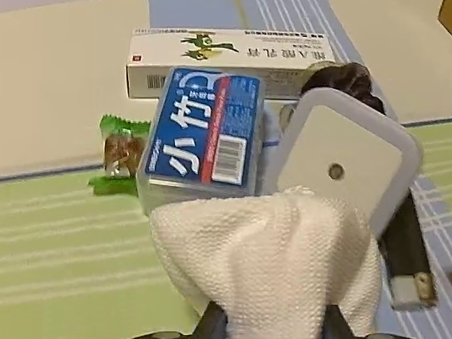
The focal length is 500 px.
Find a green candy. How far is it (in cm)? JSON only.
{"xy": [117, 156], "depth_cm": 25.0}
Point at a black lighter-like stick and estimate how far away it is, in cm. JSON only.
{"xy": [406, 251], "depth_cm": 24.4}
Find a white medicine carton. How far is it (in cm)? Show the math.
Position in the image: (232, 63)
Opposite edges: (125, 64), (323, 65)
Size in pixels = √((323 − 125)² + (65 − 64)²) = 198 px
True size ≈ 11.5 cm
Distance from the camera = focal length × true size ÷ size in pixels = 500 × 11.5 ÷ 198 = 29.0 cm
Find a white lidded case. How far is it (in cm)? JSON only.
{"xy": [345, 163], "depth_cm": 22.8}
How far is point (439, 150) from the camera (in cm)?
30.3
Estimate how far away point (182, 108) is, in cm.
24.9
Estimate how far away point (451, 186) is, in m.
0.29
